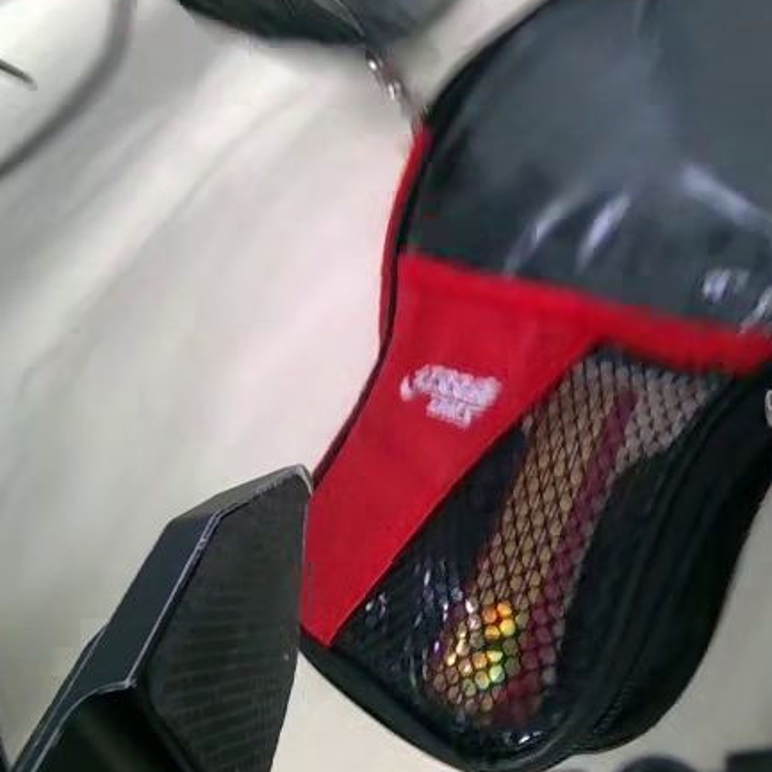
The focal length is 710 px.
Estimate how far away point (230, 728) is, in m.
0.071
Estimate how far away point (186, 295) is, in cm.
27.3
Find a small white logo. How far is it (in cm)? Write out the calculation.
Location: (446, 389)
Endpoints: (443, 419), (454, 370)
Size in pixels = sqrt((454 - 443)**2 + (419 - 370)**2) = 50 px
Real size ~ 1.3 cm
Depth = focal length * real size / size in pixels = 710 * 1.3 / 50 = 18.5 cm
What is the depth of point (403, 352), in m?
0.202
